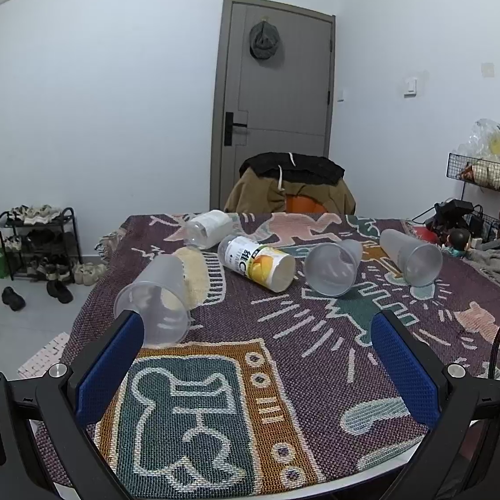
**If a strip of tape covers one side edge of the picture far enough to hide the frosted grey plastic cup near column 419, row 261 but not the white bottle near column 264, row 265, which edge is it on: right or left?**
right

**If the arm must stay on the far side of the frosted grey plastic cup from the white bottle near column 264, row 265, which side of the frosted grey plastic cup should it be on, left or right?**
right

